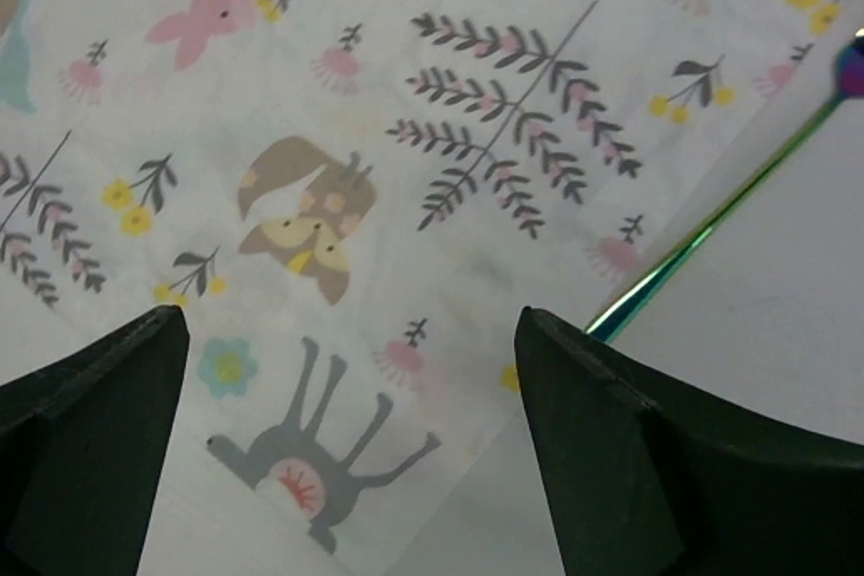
Operator: How far should I advance the hand so its fingertips are level with the cloth at (350,96)? Use centimeters. Round it. Spell it out.
Robot: fifteen centimetres
